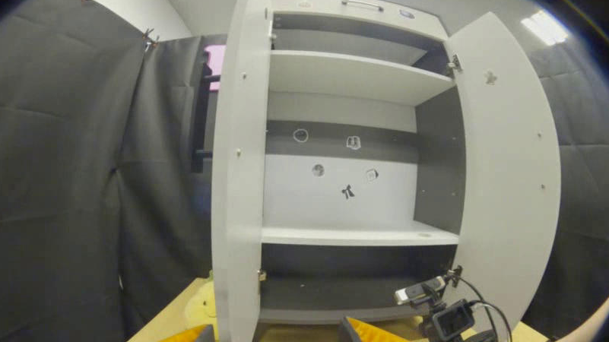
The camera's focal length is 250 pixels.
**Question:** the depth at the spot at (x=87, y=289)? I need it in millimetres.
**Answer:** 510 millimetres

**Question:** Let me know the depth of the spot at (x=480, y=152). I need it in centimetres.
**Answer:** 46.0 centimetres

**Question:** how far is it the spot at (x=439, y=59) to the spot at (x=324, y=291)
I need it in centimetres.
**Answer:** 85.1 centimetres

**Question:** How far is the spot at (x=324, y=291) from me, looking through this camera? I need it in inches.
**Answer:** 22.1 inches

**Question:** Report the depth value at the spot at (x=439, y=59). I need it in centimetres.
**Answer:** 60.1 centimetres

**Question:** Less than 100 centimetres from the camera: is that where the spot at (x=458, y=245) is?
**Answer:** yes

